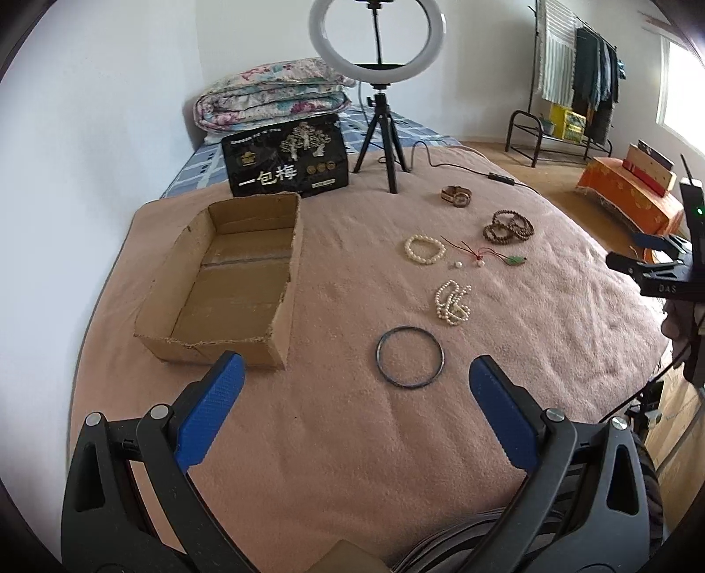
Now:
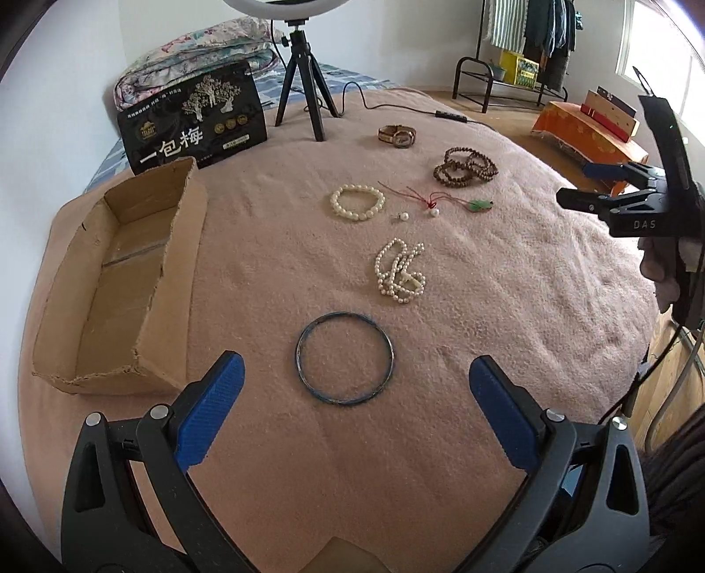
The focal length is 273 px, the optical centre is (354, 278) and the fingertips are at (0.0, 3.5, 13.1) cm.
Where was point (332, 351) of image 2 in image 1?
[402, 351]
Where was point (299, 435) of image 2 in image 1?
[372, 406]
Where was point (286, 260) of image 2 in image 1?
[370, 286]
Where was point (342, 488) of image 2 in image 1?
[397, 447]
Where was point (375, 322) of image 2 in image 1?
[433, 336]
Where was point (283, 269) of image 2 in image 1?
[369, 292]
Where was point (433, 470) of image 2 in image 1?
[463, 440]
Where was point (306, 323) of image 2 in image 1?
[384, 331]
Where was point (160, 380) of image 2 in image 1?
[277, 354]
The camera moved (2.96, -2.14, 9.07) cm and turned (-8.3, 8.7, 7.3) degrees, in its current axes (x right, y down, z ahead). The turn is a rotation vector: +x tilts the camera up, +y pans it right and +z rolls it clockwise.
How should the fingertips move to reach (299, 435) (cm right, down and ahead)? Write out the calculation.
Same point in image 1: (372, 406)
Lens distortion: too large to triangulate
Depth by eye ≈ 15.5 cm
Right of the camera ≈ -3.6 cm
Down from the camera ≈ 10.4 cm
Offset = (right, down, depth) - fingertips = (-3.6, 10.4, 15.5) - (0.0, 3.5, 13.1) = (-3.6, 6.9, 2.4) cm
Is that point where the fingertips would close? no
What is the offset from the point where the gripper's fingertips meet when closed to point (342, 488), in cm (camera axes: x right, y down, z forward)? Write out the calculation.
Same point in image 1: (397, 447)
Lens distortion: too large to triangulate
Depth by eye ≈ 13.4 cm
Right of the camera ≈ -0.8 cm
Down from the camera ≈ 13.3 cm
Offset = (right, down, depth) - fingertips = (-0.8, 13.3, 13.4) - (0.0, 3.5, 13.1) = (-0.8, 9.8, 0.3) cm
Is that point where the fingertips would close? no
